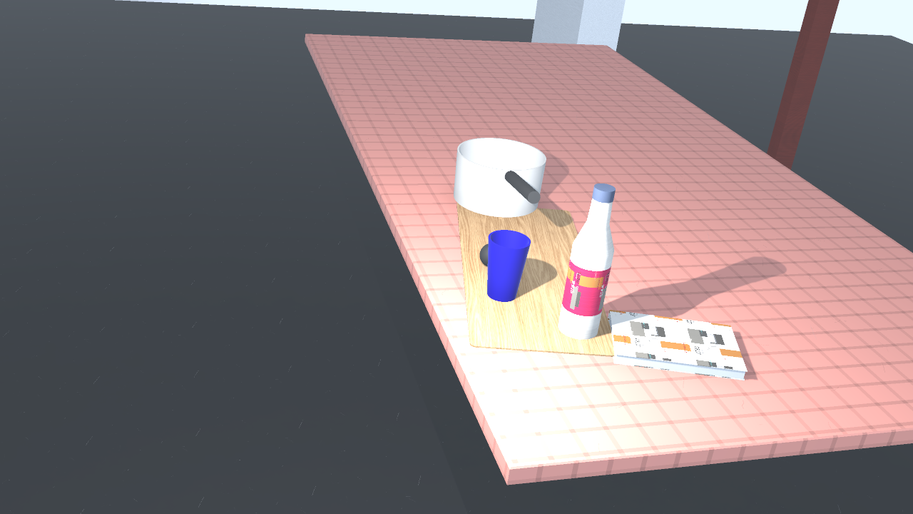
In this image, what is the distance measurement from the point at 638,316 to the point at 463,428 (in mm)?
837

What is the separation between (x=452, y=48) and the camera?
2802 millimetres

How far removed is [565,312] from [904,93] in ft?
15.827

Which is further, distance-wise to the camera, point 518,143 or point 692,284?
point 518,143

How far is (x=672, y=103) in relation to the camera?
8.287ft

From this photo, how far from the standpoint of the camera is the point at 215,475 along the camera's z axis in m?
1.929

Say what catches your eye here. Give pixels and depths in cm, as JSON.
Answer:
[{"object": "bottle", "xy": [589, 269], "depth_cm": 131.8}, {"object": "pot", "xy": [497, 183], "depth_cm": 170.0}]

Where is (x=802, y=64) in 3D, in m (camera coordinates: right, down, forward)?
(1.327, -0.738, 3.564)

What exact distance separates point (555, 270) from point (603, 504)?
26.31 inches

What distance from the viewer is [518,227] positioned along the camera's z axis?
1700 mm

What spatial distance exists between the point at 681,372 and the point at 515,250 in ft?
0.982

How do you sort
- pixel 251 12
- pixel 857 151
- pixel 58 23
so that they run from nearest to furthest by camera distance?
pixel 857 151, pixel 58 23, pixel 251 12

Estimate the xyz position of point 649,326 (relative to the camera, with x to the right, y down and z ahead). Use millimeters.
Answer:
(291, 105, 1399)

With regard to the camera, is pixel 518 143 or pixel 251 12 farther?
pixel 251 12

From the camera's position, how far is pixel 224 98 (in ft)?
13.330

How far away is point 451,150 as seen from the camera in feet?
6.652

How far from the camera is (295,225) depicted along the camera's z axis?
301.6 centimetres

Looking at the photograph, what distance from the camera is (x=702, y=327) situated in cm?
141.4
